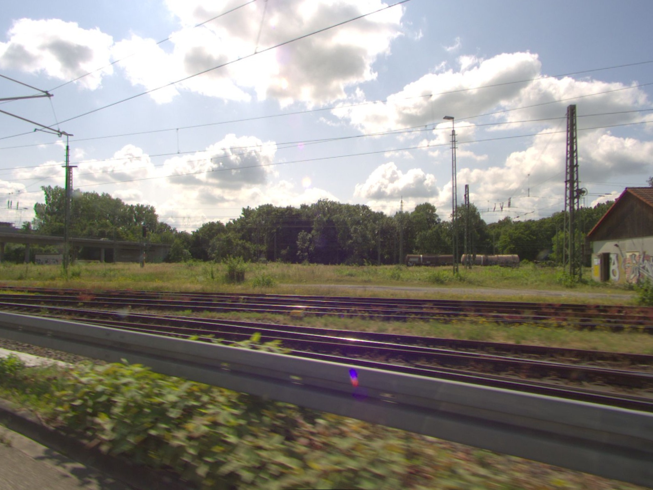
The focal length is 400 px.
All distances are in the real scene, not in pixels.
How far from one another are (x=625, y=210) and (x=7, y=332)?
33.6 m

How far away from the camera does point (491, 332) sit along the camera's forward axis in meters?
9.77

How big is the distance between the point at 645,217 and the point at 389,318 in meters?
23.2

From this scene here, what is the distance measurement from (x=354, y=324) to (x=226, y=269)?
17.0 metres

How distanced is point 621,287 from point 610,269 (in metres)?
1.60

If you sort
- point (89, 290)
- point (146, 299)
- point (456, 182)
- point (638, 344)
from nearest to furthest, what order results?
1. point (638, 344)
2. point (146, 299)
3. point (89, 290)
4. point (456, 182)

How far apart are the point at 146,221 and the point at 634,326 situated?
1900 inches

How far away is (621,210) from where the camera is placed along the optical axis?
92.1 ft

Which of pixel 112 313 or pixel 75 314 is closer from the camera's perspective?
pixel 75 314

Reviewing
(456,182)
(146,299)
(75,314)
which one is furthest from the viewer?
(456,182)

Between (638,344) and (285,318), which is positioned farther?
(285,318)

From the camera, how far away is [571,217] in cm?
2807

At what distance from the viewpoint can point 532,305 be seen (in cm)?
1664

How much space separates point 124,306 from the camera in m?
14.6

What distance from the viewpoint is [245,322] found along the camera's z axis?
10416mm

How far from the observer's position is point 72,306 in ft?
43.7

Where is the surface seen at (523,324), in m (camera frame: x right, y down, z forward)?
(5.44, 2.09, 11.04)

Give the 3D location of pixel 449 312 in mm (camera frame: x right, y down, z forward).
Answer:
(4082, 2144, 13303)

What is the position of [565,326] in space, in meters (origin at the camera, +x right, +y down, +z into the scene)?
(5.82, 1.91, 9.75)

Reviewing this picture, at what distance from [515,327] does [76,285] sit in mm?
25306

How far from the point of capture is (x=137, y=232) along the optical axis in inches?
1891

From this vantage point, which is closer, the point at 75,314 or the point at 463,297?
the point at 75,314

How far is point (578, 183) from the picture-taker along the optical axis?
2812 centimetres
